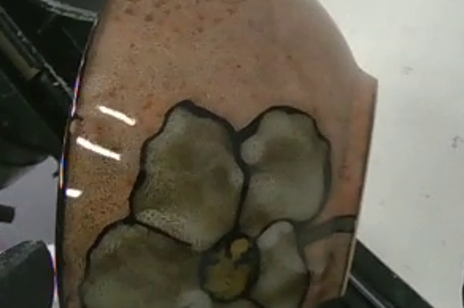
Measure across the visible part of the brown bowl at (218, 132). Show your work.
True span ≈ 7.1 cm
Edge pixels: (68, 141), (362, 185)
Apparent span = √((362 − 68)² + (185 − 141)²) = 297 px
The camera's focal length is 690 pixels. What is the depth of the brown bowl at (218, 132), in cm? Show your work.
Distance = focal length × true span ÷ apparent span = 690 × 7.1 ÷ 297 = 16.5 cm
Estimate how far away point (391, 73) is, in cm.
55.9
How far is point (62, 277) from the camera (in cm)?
15.6
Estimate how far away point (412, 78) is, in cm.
53.8
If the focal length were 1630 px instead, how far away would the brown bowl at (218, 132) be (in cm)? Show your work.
Distance = focal length × true span ÷ apparent span = 1630 × 7.1 ÷ 297 = 39.0 cm
